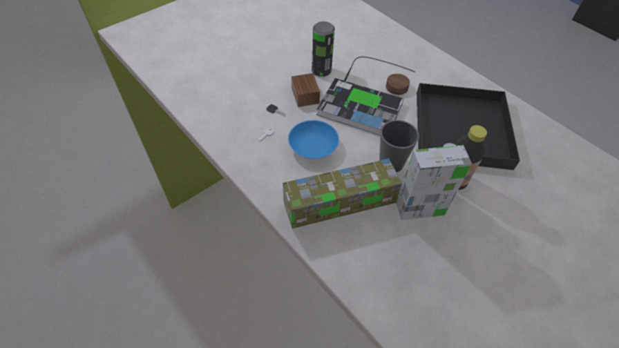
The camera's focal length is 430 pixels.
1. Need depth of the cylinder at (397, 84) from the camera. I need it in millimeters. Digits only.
1060
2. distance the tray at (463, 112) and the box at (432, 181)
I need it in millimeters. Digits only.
362
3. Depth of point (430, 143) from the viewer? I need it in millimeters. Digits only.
970
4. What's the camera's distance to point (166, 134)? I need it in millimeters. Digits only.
1629
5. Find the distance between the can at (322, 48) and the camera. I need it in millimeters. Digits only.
1030
